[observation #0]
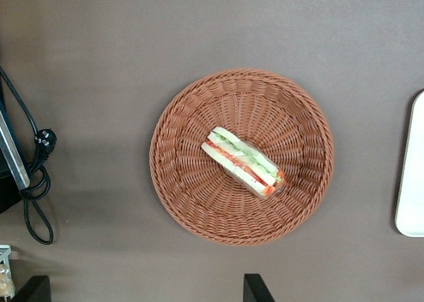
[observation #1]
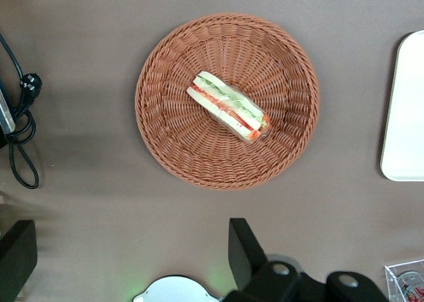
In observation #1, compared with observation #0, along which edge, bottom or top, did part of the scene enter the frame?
bottom
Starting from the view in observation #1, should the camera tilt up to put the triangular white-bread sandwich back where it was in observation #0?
yes
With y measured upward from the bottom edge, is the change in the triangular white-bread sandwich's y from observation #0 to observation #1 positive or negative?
positive
